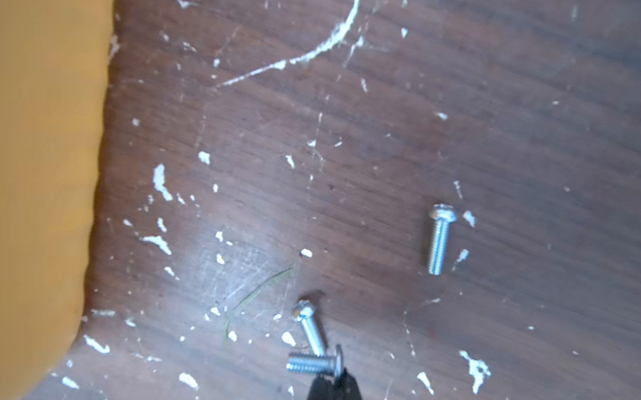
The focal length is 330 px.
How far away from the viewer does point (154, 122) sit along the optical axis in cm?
11.9

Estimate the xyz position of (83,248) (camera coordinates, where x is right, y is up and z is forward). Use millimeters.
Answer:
(-90, -17, 125)

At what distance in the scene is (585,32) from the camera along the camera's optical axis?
0.344ft

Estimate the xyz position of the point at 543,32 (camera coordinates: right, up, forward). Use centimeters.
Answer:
(7.1, 5.0, 10.6)

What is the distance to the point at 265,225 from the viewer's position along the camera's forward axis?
122mm

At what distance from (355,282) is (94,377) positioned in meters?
0.119

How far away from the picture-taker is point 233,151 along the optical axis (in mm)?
119

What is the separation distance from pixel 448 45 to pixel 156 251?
0.410 feet

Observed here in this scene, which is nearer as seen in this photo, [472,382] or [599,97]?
[599,97]

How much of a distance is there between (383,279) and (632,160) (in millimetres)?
93

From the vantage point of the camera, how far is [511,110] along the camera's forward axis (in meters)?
0.110

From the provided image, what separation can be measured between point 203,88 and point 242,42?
0.020m

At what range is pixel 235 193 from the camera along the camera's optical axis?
0.398 feet

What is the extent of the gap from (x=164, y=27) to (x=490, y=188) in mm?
123

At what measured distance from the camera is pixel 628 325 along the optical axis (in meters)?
0.120

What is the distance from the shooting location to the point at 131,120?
0.119 metres

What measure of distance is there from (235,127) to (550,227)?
11.7 cm

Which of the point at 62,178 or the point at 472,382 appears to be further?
the point at 472,382

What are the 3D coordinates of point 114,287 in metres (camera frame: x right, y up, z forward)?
(-0.082, -0.033, 0.131)

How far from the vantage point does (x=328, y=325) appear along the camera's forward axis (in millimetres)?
128
